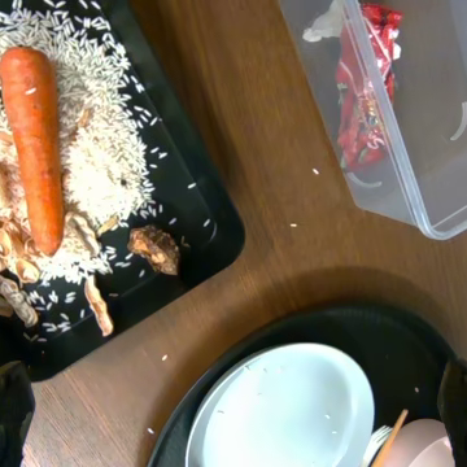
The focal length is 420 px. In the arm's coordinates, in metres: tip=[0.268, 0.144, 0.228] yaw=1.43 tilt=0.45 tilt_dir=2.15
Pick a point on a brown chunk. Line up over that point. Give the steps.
Brown chunk: pixel (153, 245)
Where the gripper would land: (129, 229)
Error right in the image ≈ 0.016 m
Error up in the image ≈ -0.011 m
Image right, in the arm's axes = (cos(yaw), sin(yaw)) = (cos(1.43), sin(1.43)) = (0.140, 0.990)
Image up, in the arm's axes = (-sin(yaw), cos(yaw)) = (-0.990, 0.140)
Move = error right × image right + error up × image up = 0.016 × (0.140, 0.990) + (-0.011) × (-0.990, 0.140) = (0.013, 0.014) m
New position = tip + move = (0.268, 0.144) + (0.013, 0.014) = (0.281, 0.158) m
Length of the move = √(0.013² + 0.014²) = 0.019 m
Lined up to begin with (within 0.02 m)? 0.019 < 0.02, so yes
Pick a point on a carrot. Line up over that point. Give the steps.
Carrot: pixel (26, 70)
Where the gripper would land: (129, 229)
Error right in the image ≈ -0.060 m
Error up in the image ≈ 0.103 m
Image right, in the arm's axes = (cos(yaw), sin(yaw)) = (cos(1.43), sin(1.43)) = (0.140, 0.990)
Image up, in the arm's axes = (-sin(yaw), cos(yaw)) = (-0.990, 0.140)
Move = error right × image right + error up × image up = -0.060 × (0.140, 0.990) + 0.103 × (-0.990, 0.140) = (-0.110, -0.045) m
New position = tip + move = (0.268, 0.144) + (-0.110, -0.045) = (0.158, 0.099) m
Length of the move = √((-0.110)² + (-0.045)²) = 0.119 m
Lined up to begin with (within 0.02 m)? 0.119 ≥ 0.02, so no
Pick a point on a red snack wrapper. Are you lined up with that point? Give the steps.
Red snack wrapper: pixel (361, 140)
Where the gripper would land: (129, 229)
Error right in the image ≈ 0.162 m
Error up in the image ≈ 0.067 m
Image right, in the arm's axes = (cos(yaw), sin(yaw)) = (cos(1.43), sin(1.43)) = (0.140, 0.990)
Image up, in the arm's axes = (-sin(yaw), cos(yaw)) = (-0.990, 0.140)
Move = error right × image right + error up × image up = 0.162 × (0.140, 0.990) + 0.067 × (-0.990, 0.140) = (-0.044, 0.170) m
New position = tip + move = (0.268, 0.144) + (-0.044, 0.170) = (0.224, 0.314) m
Length of the move = √((-0.044)² + 0.170²) = 0.176 m
Lined up (within 0.02 m)? 0.176 ≥ 0.02, so no
